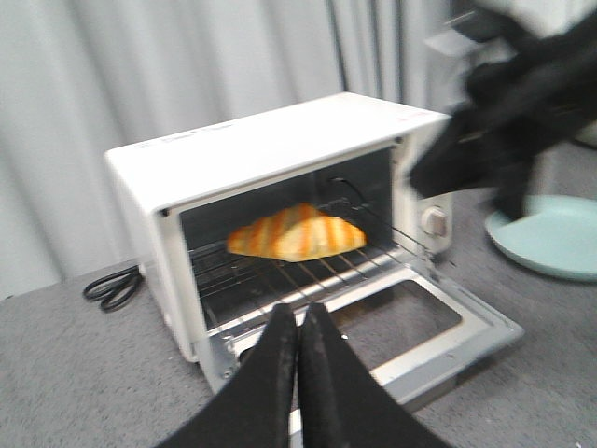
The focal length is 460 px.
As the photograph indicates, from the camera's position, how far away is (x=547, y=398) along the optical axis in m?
0.41

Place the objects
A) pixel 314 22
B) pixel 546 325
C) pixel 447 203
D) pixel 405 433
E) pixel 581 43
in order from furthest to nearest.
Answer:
pixel 314 22 → pixel 447 203 → pixel 546 325 → pixel 581 43 → pixel 405 433

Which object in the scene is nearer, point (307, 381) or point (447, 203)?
point (307, 381)

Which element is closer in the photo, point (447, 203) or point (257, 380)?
point (257, 380)

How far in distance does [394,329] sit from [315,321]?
440 mm

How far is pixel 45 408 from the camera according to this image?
1.512ft

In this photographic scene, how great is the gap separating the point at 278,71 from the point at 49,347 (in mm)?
486

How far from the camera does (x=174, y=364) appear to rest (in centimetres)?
49.7

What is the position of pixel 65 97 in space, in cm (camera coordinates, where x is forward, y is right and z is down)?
(58.6, -29.5, -13.6)

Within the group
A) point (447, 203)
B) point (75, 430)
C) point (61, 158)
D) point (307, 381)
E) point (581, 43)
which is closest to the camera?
point (307, 381)

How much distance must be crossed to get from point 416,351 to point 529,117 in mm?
250

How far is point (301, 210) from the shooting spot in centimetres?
51.3

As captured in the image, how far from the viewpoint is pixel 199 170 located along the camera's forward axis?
445 mm

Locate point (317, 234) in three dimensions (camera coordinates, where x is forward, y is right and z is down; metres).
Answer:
(0.494, 0.020, 0.031)

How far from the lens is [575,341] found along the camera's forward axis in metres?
0.47

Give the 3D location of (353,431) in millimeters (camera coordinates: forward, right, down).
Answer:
(62, 7, 30)

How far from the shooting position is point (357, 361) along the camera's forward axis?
0.274ft

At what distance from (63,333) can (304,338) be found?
1.857 feet

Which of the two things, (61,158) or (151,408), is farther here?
(61,158)

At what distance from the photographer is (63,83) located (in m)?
0.58

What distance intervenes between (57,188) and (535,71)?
0.59 m

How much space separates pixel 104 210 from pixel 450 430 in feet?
1.71

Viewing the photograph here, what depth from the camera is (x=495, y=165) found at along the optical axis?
0.972 feet
